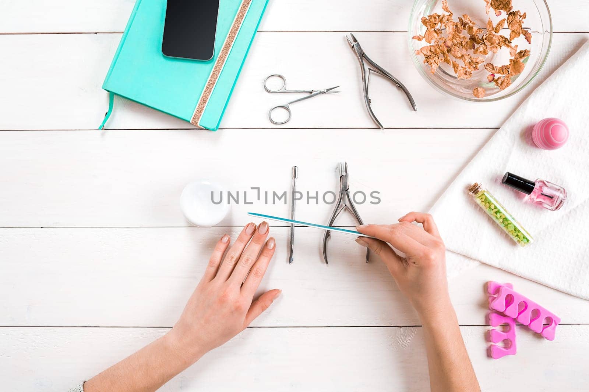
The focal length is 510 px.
If you measured the glass vial with green stones with a tape, what would you get along its longest side? [inches] Answer: 3.8in
Can you estimate how wide the glass vial with green stones actually is? [inches] Answer: 0.8in
I'd like the real length of the pink nail polish bottle @ (538, 191), please. [inches] Answer: 3.0in
